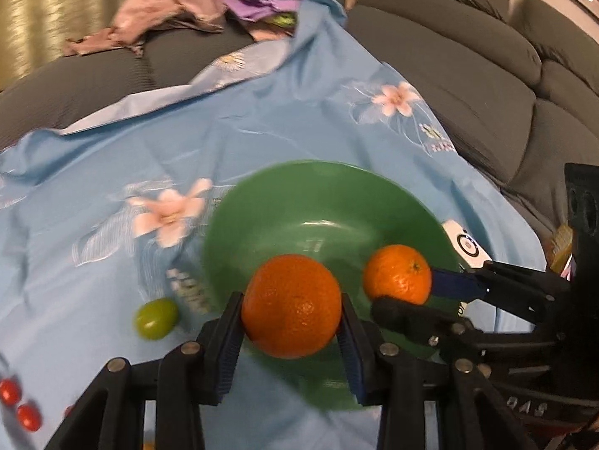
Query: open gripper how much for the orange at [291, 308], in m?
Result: About 0.04 m across.
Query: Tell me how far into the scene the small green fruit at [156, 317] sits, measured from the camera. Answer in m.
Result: Maybe 0.18 m.
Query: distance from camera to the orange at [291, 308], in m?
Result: I'd estimate 0.09 m.
